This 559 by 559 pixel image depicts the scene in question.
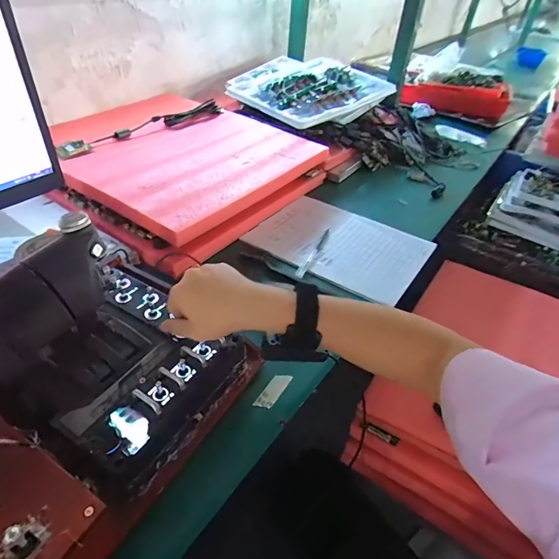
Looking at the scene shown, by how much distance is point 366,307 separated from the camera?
39.4cm

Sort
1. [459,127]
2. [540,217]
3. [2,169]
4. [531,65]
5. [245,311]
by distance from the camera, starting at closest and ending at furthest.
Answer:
[245,311], [2,169], [540,217], [459,127], [531,65]

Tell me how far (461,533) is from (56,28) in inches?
43.25

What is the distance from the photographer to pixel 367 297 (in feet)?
1.963

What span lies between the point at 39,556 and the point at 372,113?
1.082 meters

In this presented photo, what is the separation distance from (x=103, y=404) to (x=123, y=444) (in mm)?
50

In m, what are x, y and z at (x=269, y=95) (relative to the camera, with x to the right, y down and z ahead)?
(-0.023, -0.433, 0.928)

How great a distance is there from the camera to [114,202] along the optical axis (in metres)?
0.611

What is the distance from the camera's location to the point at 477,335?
888 millimetres

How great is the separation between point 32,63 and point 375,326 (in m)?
0.796

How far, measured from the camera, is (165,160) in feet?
2.360

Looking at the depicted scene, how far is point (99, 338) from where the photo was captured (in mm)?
422

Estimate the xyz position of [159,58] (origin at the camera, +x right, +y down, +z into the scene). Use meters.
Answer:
(-0.285, -0.525, 0.937)

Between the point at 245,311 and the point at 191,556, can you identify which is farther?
the point at 191,556

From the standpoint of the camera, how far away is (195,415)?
1.337ft

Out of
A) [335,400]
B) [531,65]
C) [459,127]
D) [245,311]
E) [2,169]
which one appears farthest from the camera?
[531,65]

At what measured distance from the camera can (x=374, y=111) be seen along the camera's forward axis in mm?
1049

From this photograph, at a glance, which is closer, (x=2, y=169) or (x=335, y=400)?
(x=2, y=169)

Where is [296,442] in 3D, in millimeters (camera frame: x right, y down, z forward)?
(29, 277, 669)

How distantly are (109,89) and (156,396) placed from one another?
774 millimetres

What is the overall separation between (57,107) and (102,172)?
27.0 centimetres

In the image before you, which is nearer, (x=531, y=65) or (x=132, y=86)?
(x=132, y=86)

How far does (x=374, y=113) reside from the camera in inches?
41.21
